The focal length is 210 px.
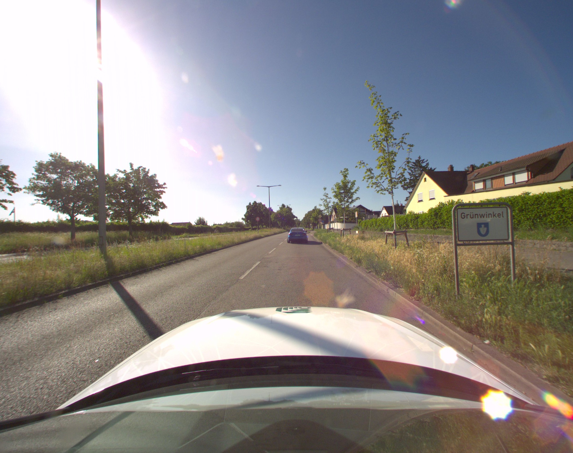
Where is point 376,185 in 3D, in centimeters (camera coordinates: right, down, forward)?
(361, -166, 902)

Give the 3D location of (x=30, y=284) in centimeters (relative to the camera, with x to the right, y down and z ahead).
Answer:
(-591, 133, 487)

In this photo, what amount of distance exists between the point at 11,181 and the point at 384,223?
37.3m

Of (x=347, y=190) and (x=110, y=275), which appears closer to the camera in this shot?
(x=110, y=275)

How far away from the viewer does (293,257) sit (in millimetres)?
10600

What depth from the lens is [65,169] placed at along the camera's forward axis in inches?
989

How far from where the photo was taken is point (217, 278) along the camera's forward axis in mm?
6384

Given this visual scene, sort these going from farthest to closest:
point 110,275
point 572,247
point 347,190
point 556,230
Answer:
point 347,190
point 556,230
point 572,247
point 110,275

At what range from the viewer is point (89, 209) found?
2788 centimetres

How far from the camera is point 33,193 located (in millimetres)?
25208

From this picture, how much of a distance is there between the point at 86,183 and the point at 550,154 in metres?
48.2

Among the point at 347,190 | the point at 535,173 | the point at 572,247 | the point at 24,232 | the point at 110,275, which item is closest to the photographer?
the point at 110,275

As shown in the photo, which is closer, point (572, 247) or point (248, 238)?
point (572, 247)

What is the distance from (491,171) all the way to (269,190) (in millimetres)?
41893

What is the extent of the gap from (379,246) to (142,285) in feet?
24.6

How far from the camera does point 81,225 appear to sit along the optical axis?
125 feet

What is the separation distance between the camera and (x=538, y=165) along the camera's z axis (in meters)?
18.7

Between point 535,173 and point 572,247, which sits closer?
point 572,247

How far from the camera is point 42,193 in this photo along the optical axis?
25747mm

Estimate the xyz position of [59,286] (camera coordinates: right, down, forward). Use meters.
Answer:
(-5.63, 1.46, 5.23)

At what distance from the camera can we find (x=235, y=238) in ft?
66.6

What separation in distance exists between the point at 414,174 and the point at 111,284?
82.0m

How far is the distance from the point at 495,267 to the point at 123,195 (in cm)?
4032
